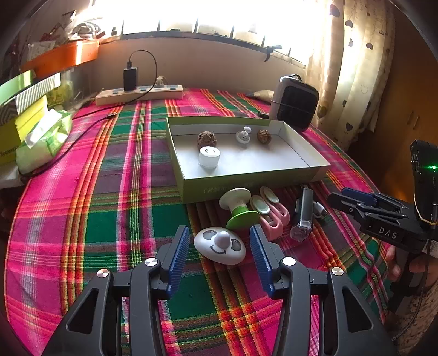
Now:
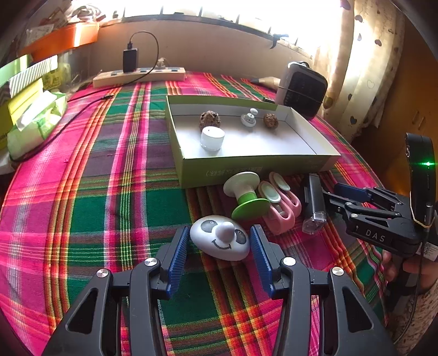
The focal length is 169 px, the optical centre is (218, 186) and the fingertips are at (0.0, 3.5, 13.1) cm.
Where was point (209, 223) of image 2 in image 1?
[210, 233]
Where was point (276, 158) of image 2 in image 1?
[267, 174]
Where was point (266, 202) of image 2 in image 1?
[256, 213]
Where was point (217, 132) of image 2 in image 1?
[213, 151]
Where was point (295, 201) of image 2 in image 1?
[284, 212]
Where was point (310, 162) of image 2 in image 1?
[300, 175]
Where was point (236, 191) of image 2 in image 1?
[230, 205]
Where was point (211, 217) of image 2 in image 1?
[211, 228]
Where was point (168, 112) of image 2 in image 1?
[168, 133]
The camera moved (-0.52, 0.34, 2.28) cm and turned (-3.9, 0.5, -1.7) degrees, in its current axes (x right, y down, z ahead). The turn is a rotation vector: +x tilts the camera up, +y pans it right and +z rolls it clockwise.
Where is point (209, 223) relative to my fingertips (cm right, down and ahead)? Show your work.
Same point in image 1: (210, 233)
Lens distortion: small
Without the rotation = (210, 233) rotated by (3.9, -0.5, 1.7) degrees = (207, 221)
Shift in x = 207 - 209 = -2 px, too small to triangulate
Depth by eye ≈ 11.6 cm
Right of the camera = (x - centre x) * depth / focal length = (209 - 218) * 11.6 / 169 = -0.6 cm
Down from the camera = (y - centre y) * depth / focal length = (223 - 186) * 11.6 / 169 = 2.5 cm
From the fingertips = (right, down, depth) - fingertips = (-0.6, 2.5, 11.6) - (0.0, 3.5, 13.1) = (-0.6, -1.0, -1.5) cm
Between the fingers? maybe
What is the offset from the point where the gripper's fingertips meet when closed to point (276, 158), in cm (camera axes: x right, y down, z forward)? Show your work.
Same point in image 1: (267, 174)
Lens distortion: too large to triangulate
Depth by eye ≈ 16.0 cm
Right of the camera ≈ 5.8 cm
Down from the camera ≈ -2.8 cm
From the fingertips = (right, down, depth) - fingertips = (5.8, -2.8, 16.0) - (0.0, 3.5, 13.1) = (5.8, -6.3, 2.9) cm
Between the fingers? no
